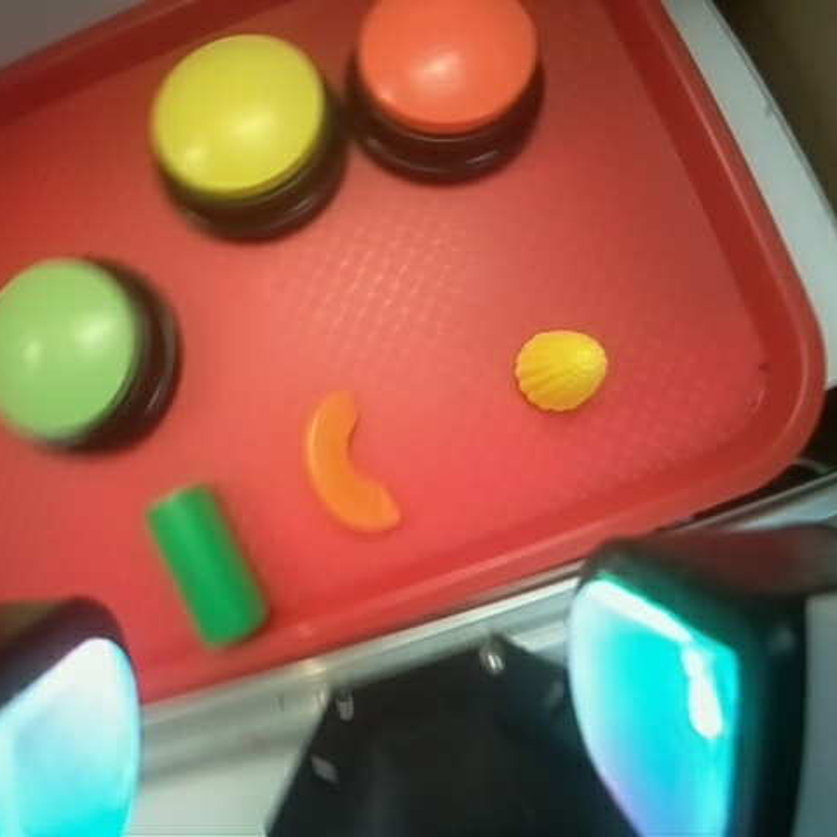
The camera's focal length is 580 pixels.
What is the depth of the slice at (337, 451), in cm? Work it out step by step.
True span: about 5.6 cm
Edge pixels: (318, 405), (370, 532)
Span in the image = sqrt((370 - 318)^2 + (532 - 405)^2) = 137 px
Depth = focal length * true span / span in the image = 580 * 5.6 / 137 = 23.7 cm
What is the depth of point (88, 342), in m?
0.224
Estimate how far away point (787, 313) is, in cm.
22.5
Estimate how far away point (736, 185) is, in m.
0.231
